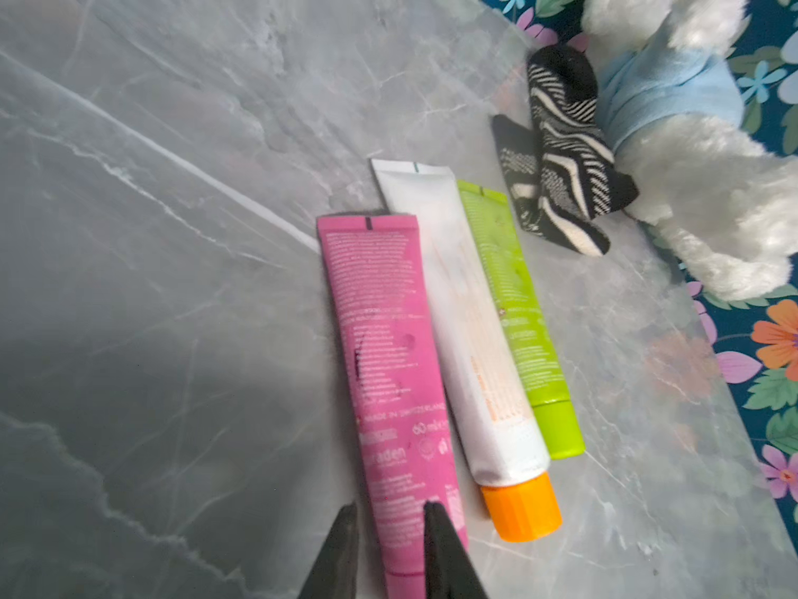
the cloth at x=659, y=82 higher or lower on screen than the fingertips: Higher
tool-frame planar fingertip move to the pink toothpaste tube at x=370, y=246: Left: 0.012 m, up: 0.047 m
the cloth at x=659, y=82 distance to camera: 0.304 m
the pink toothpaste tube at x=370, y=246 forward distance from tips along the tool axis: 0.082 m
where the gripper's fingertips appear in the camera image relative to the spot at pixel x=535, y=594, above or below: Above
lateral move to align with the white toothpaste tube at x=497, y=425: Right: 0.040 m
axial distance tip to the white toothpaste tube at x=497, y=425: 0.049 m
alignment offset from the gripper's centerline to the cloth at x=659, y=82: Right: 0.224 m, up: 0.120 m
